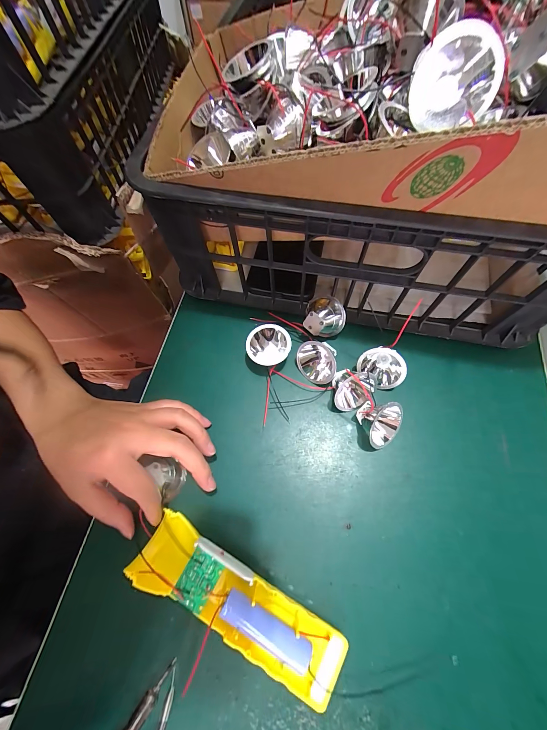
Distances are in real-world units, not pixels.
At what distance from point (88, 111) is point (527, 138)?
0.44 metres

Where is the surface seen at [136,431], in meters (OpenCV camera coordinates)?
(-0.106, 0.052, 0.217)

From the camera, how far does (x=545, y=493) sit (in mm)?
241

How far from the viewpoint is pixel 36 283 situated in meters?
0.39

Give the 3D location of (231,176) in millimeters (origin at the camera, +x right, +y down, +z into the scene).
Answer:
(-29, -132, 196)

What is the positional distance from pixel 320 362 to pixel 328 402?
4.1 centimetres

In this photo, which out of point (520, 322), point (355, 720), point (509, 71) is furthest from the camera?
point (520, 322)

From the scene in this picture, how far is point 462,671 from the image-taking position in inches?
7.89

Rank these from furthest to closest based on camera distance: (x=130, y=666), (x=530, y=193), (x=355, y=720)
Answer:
(x=130, y=666) > (x=355, y=720) > (x=530, y=193)

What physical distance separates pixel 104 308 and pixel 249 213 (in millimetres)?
373

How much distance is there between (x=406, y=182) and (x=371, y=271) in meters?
0.08

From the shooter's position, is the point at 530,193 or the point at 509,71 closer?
the point at 509,71

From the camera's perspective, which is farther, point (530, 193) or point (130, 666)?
point (130, 666)

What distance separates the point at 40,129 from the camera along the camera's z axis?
0.930 feet

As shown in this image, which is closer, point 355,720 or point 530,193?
point 530,193

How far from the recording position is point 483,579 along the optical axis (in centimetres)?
22.1

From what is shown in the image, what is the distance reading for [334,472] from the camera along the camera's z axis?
10.12 inches

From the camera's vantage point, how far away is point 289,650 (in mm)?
188

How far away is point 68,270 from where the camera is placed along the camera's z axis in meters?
0.38

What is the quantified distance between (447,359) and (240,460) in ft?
0.77

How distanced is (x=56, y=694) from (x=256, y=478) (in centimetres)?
20.5

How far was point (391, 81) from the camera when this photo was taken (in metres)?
0.20

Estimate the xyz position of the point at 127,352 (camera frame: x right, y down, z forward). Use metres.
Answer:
(-0.332, -0.028, 0.637)
